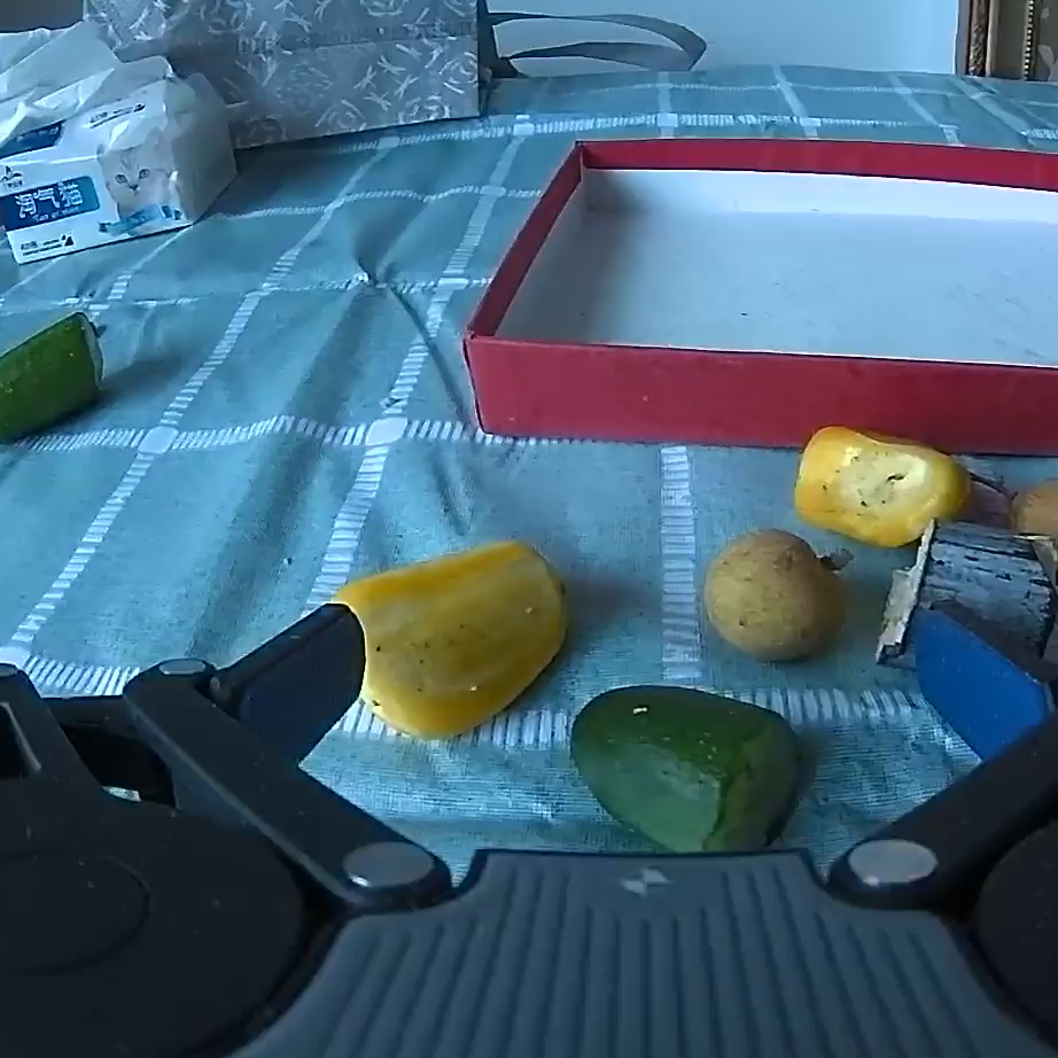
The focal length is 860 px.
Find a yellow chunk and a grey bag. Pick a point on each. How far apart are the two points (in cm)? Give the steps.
Yellow chunk: at (457, 628), depth: about 17.0 cm
Grey bag: at (336, 43), depth: about 50.9 cm
Difference in the image plane: about 33.1 cm
Depth difference = 50.9 - 17.0 = 33.9 cm
Total distance = sqrt(difference in the image plane^2 + depth difference^2) = sqrt(33.1^2 + 33.9^2) = 47.4 cm
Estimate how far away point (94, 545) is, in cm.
22.1
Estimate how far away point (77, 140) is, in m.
0.389
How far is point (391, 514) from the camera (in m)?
0.232
